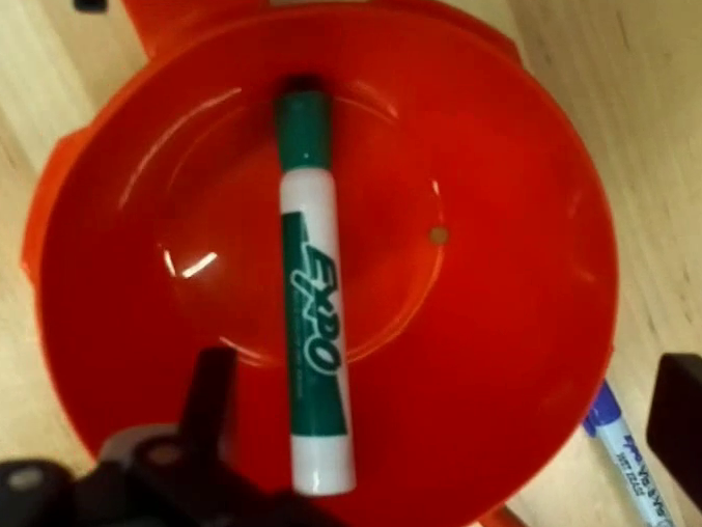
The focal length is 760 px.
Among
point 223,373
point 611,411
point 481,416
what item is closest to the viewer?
point 223,373

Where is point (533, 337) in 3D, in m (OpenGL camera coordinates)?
(0.051, -0.021, -0.216)

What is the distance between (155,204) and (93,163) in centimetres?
6.2

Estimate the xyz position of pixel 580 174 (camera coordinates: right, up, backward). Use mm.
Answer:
(54, 21, -185)

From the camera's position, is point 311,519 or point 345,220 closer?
point 311,519

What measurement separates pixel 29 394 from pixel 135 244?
7.4 cm

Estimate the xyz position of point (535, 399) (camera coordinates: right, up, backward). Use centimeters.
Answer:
(5.0, -3.7, -20.8)

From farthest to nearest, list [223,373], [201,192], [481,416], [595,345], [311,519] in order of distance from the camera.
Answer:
[201,192] > [481,416] > [595,345] > [223,373] > [311,519]

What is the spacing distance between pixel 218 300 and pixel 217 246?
0.02 metres

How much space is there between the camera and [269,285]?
0.25 metres

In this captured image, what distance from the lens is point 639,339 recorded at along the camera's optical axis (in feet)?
0.94

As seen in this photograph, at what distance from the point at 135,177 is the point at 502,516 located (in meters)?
0.19

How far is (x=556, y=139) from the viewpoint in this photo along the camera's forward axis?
0.602ft

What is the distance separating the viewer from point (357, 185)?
25.0 centimetres

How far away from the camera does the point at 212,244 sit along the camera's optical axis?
24.9 cm

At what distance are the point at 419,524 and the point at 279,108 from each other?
0.411 ft

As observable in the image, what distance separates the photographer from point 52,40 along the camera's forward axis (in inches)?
9.12

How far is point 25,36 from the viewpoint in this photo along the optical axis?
23.0cm

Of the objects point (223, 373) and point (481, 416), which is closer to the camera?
point (223, 373)

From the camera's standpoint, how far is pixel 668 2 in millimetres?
257

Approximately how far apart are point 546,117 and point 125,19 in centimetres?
13.3

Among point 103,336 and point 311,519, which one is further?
point 103,336

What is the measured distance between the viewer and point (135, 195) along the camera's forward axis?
228mm
